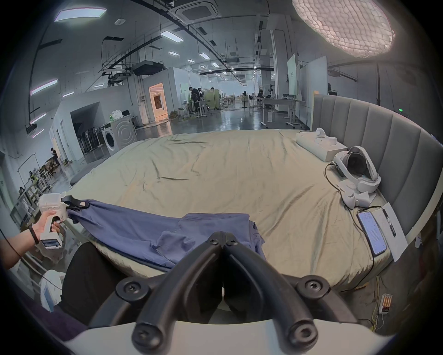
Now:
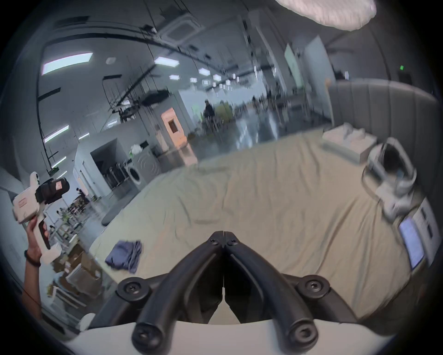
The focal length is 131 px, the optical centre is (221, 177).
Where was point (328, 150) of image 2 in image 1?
[299, 145]
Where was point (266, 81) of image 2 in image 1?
[261, 81]
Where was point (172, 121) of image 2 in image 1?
[158, 96]
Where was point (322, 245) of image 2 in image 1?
[278, 210]
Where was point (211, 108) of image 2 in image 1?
[200, 92]
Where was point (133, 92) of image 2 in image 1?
[128, 59]
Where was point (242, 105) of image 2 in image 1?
[231, 97]
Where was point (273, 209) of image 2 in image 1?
[237, 177]
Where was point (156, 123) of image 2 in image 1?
[142, 94]
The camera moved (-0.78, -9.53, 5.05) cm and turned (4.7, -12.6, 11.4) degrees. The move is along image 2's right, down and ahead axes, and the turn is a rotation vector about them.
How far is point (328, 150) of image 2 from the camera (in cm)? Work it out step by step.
Same point in image 1: (299, 145)
Lens distortion: too large to triangulate
Depth by eye ≈ 55.1 cm
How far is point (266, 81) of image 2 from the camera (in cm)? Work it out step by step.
Same point in image 1: (261, 81)
Lens distortion: too large to triangulate
Depth by eye ≈ 524.5 cm
